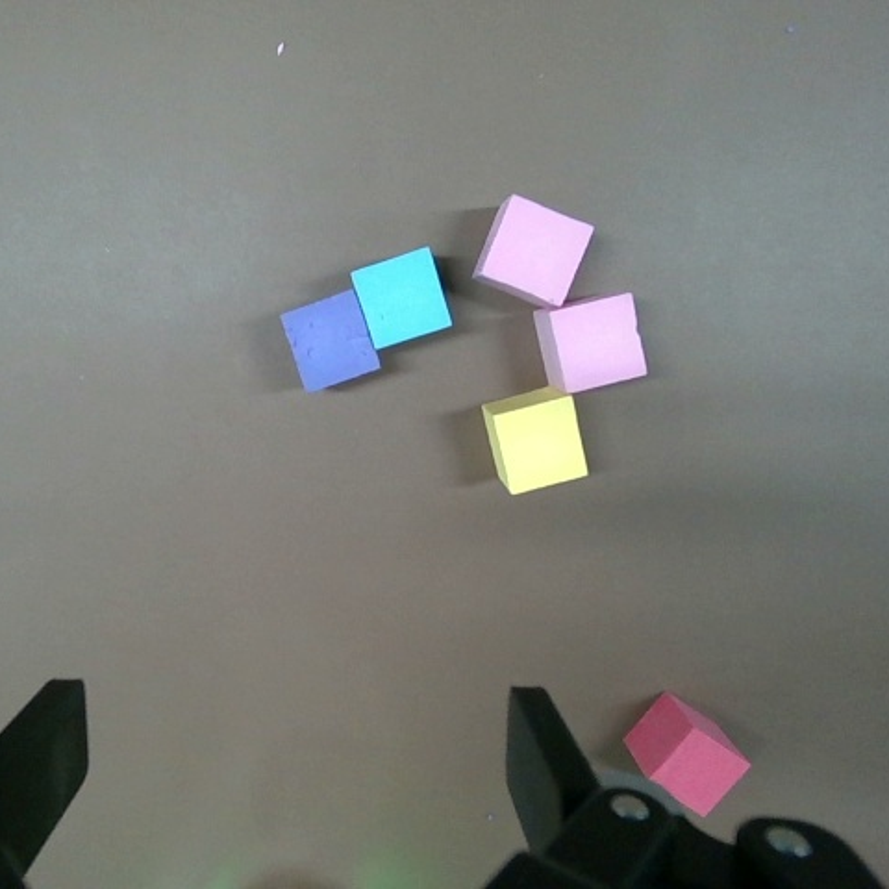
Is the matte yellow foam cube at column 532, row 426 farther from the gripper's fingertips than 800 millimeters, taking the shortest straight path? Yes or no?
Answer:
no
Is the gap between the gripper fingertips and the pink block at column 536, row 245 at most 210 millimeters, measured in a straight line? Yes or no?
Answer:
no
